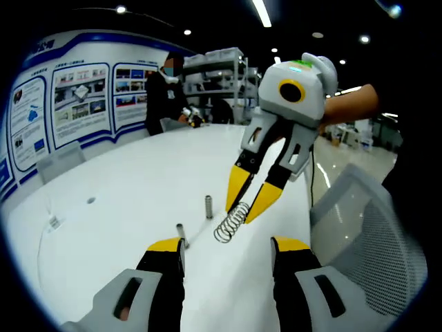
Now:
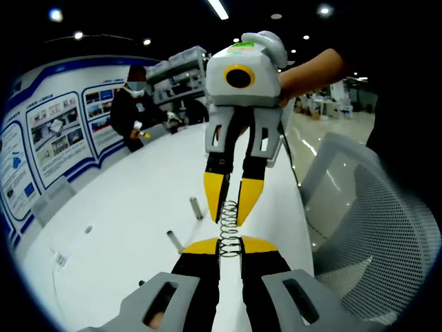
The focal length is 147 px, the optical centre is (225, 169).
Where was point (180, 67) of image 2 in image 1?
[215, 64]
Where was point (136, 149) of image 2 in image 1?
[156, 133]
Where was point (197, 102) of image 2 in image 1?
[225, 103]
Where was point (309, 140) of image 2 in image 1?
[323, 164]
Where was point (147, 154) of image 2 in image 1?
[166, 141]
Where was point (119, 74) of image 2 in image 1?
[154, 57]
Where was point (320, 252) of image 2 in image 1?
hidden
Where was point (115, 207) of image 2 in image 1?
[125, 185]
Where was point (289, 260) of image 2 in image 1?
hidden
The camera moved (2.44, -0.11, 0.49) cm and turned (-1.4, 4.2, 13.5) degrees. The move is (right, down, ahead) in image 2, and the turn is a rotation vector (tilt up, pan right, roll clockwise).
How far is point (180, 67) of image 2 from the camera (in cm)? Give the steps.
In image 1: (215, 64)
Lens distortion: too large to triangulate
Depth ≈ 201.5 cm
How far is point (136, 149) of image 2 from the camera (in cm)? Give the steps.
In image 1: (156, 133)
Lens distortion: too large to triangulate
Depth ≈ 126.4 cm
